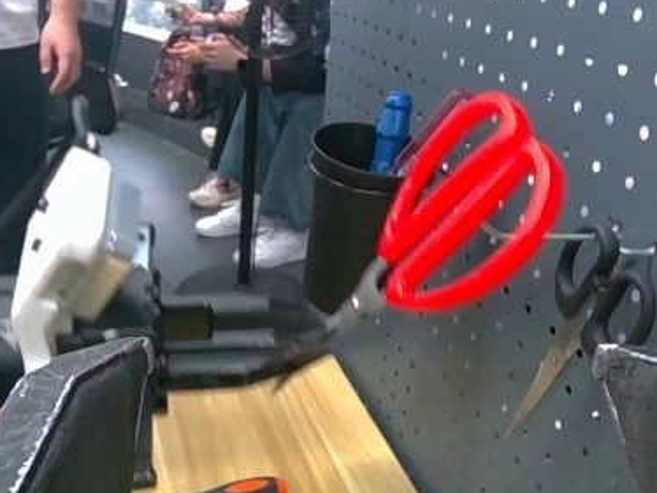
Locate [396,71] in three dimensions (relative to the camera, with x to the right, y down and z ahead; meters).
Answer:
(0.054, -0.138, 0.557)

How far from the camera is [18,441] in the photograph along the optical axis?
0.068 m

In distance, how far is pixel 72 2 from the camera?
3.863 ft

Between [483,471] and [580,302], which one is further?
[483,471]

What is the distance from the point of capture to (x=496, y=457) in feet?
1.517

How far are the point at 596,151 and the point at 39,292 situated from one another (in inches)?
10.33

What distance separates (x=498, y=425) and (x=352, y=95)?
0.335 meters

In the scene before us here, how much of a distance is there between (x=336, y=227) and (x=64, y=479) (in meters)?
0.383

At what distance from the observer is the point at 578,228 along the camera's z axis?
353 mm

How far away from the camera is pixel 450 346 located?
0.510 metres

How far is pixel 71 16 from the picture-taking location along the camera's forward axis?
1169 millimetres

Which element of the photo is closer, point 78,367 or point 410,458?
point 78,367

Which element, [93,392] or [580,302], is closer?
[93,392]

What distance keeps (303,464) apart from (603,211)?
12.58 inches

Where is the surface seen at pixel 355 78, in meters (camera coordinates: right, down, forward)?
(0.025, -0.152, 0.636)

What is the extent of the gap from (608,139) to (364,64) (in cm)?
31.8

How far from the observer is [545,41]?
1.240 ft

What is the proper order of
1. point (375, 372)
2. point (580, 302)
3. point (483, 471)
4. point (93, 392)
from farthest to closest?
point (375, 372) → point (483, 471) → point (580, 302) → point (93, 392)

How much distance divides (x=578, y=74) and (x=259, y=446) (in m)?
0.374

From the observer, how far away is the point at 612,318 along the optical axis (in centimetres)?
33.1

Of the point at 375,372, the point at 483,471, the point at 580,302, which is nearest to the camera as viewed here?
the point at 580,302

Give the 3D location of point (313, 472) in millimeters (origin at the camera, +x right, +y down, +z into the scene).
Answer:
(-12, 179, 537)

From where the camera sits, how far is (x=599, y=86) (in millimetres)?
340
